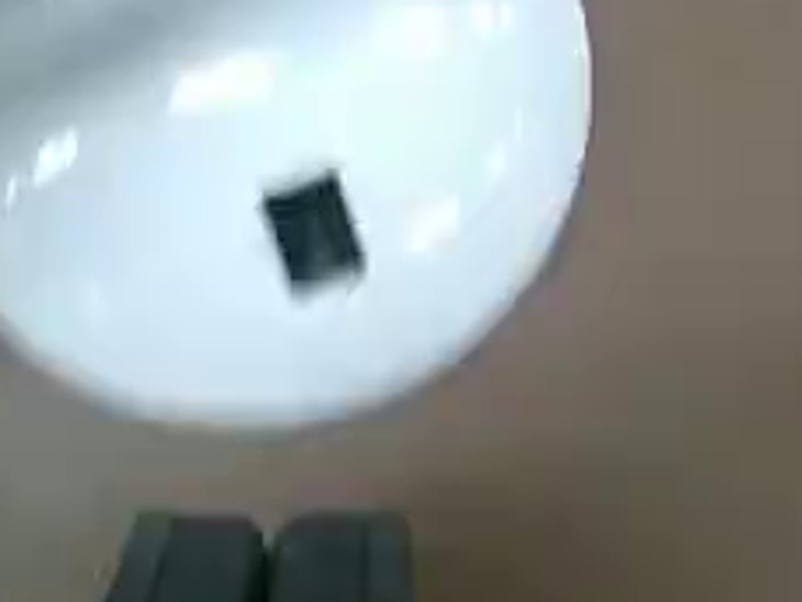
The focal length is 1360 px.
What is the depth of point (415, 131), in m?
0.27
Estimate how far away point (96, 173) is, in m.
0.27
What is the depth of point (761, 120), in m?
0.29
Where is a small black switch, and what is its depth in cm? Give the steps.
Pixel: (316, 229)
Edge pixels: (297, 184), (332, 283)
Size in the image = sqrt((332 - 297)^2 + (283 - 184)^2) = 105 px
True size ≈ 1.9 cm
Depth = focal length * true size / size in the image = 1360 * 1.9 / 105 = 24.6 cm
